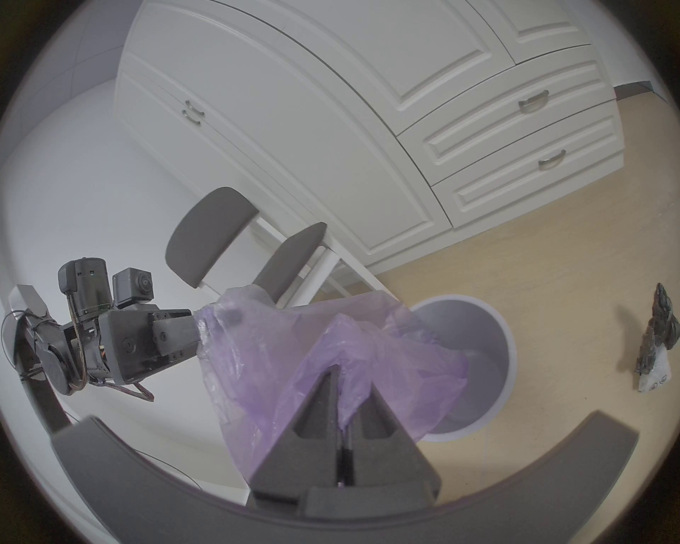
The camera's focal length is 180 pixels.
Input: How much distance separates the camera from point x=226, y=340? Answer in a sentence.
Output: Point x=226, y=340 sits 0.113 m from the camera.
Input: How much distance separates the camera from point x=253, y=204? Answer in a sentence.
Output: Point x=253, y=204 sits 0.716 m from the camera.
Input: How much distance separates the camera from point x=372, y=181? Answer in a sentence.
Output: Point x=372, y=181 sits 0.538 m from the camera.
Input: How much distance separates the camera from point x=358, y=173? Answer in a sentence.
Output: Point x=358, y=173 sits 0.529 m from the camera.
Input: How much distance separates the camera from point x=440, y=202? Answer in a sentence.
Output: Point x=440, y=202 sits 0.524 m from the camera.
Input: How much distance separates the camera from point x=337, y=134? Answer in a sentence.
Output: Point x=337, y=134 sits 0.450 m from the camera.
